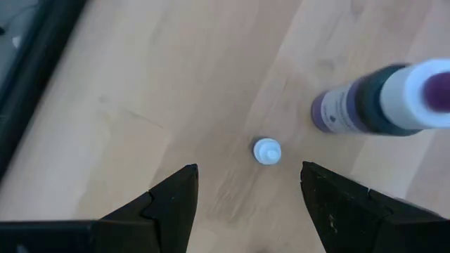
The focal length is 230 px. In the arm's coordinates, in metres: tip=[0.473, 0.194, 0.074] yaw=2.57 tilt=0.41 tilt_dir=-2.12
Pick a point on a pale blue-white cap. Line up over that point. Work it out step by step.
Pale blue-white cap: pixel (268, 147)
Spot straight below the gripper: (241, 158)
Gap right in the image ~ 0.014 m
Gap up in the image ~ 0.009 m
Image right, in the arm's axes = (cos(yaw), sin(yaw)) = (cos(2.57), sin(2.57)) = (-0.841, 0.541)
Image up, in the arm's axes = (-sin(yaw), cos(yaw)) = (-0.541, -0.841)
Move = gap right * image right + gap up * image up = 0.014 * (-0.841, 0.541) + 0.009 * (-0.541, -0.841) = (-0.017, 0.000) m
Goal = tip + move = (0.473, 0.194) + (-0.017, 0.000) = (0.456, 0.194) m
Length of the move = sqrt((-0.017)**2 + 0.000**2) = 0.017 m
Lined up to begin with (within 0.02 m)? 0.017 < 0.02, so yes
